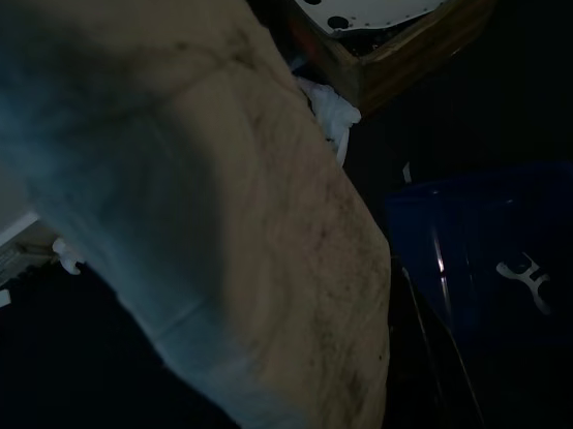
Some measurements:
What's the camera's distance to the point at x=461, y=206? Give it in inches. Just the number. 23.8
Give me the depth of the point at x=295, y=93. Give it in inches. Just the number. 3.0
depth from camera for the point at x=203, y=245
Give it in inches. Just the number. 3.0
